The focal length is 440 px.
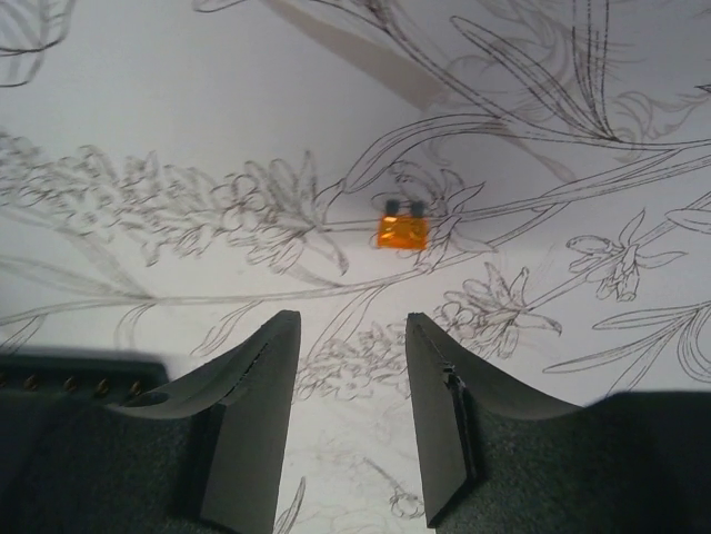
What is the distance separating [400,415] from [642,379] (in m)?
0.113

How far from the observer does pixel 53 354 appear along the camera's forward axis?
203mm

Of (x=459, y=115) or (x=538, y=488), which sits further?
(x=459, y=115)

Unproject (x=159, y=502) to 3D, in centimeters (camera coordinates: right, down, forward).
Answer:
(-2.5, 2.9, 5.4)

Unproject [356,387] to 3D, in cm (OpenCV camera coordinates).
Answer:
(-0.1, 5.5, 20.5)

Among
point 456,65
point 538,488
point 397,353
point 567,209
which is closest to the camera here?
point 538,488

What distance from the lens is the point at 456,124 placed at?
5.99 inches

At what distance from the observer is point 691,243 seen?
0.553ft

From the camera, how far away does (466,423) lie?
7.2 centimetres

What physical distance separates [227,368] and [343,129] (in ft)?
0.316

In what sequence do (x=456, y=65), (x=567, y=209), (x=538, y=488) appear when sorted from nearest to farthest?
1. (x=538, y=488)
2. (x=456, y=65)
3. (x=567, y=209)

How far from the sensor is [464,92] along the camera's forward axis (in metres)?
0.148

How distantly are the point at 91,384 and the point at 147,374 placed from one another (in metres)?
0.023

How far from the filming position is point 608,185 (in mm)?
160

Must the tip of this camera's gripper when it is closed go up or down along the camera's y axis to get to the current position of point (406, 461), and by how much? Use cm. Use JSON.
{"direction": "down", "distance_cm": 8.1}

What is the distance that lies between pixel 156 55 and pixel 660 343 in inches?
9.06

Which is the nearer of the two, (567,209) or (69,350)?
(567,209)

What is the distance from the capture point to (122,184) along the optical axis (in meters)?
0.165

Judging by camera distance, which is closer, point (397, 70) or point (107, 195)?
point (397, 70)

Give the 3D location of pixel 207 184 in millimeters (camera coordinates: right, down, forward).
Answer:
(-57, -32, 164)

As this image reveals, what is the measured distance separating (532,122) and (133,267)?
165 mm

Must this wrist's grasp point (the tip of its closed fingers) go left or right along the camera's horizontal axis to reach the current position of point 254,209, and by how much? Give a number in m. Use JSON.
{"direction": "left", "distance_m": 0.034}

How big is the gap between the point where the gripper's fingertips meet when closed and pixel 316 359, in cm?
5.7

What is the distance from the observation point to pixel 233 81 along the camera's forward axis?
14.8 cm

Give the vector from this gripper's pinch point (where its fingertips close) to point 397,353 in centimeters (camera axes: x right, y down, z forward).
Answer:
(2.3, 1.9, 4.7)

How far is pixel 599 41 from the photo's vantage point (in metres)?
0.140

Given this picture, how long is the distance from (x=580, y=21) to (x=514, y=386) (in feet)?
0.396
